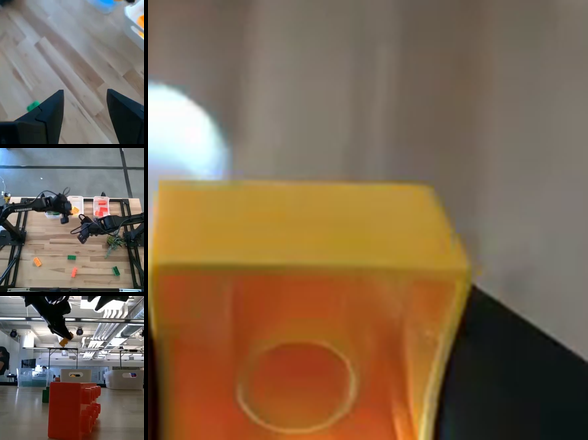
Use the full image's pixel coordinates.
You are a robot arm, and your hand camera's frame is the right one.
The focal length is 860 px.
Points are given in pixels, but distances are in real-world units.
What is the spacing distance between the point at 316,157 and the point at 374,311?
246 mm

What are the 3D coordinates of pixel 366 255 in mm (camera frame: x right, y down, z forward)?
(-1, 4, 89)

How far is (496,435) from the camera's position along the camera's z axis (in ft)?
0.27

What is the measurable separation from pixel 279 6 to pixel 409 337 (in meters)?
0.28

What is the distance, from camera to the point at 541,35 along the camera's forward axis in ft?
1.15

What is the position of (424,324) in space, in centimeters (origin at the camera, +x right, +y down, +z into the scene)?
(0.5, 1.1, 9.2)

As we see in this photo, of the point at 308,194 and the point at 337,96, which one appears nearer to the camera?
the point at 308,194

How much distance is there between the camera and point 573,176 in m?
0.33

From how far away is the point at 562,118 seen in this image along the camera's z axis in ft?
1.11

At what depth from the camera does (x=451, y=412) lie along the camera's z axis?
9.0 centimetres

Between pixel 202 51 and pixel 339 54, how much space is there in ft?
0.19

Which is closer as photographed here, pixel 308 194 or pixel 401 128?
pixel 308 194

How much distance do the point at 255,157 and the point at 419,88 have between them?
0.229ft

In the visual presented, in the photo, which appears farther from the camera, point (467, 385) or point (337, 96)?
point (337, 96)

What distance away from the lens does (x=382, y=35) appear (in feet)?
1.15

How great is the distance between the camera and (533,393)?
0.258 feet

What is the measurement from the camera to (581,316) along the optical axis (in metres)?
0.31
